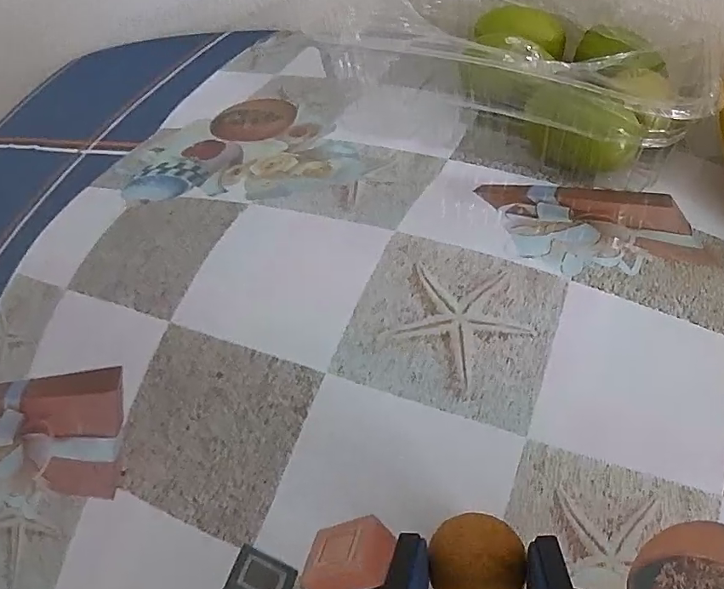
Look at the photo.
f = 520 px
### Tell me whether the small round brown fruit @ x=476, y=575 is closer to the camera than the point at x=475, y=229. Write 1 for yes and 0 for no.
1

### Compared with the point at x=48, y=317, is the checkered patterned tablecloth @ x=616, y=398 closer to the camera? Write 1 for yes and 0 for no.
1

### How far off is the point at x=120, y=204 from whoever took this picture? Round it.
In this image, the depth of the point at x=120, y=204 is roughly 9 in.

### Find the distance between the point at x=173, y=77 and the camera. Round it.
The estimated depth of the point at x=173, y=77 from the camera is 13 in.

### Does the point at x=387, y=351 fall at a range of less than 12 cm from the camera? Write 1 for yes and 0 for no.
0

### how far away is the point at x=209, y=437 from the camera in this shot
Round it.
In this image, the depth of the point at x=209, y=437 is roughly 6 in.

